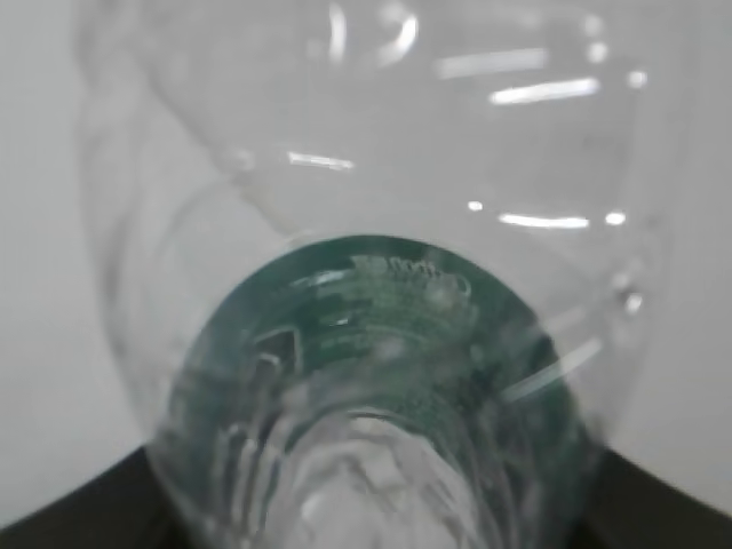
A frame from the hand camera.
How far apart are pixel (25, 296) and pixel (15, 207) in real space, point to point? A rough figure will do.
~6 cm

How far apart are pixel (34, 323) and pixel (32, 304) in real space, point to point? A rough figure will do.
~1 cm

How far apart are pixel (49, 371) and pixel (682, 384) in real space, point to point? A rough figure will do.
~39 cm

